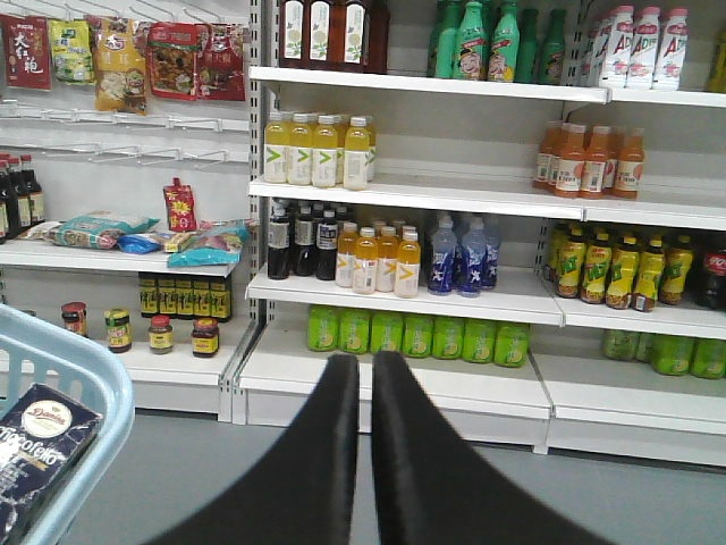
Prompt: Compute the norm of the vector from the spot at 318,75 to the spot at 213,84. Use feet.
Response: 1.6

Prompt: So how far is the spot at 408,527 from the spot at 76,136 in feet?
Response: 6.6

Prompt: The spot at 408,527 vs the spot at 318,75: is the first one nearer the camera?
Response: Yes.

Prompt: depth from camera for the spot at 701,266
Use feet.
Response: 5.4

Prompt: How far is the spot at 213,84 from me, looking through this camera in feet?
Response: 5.7

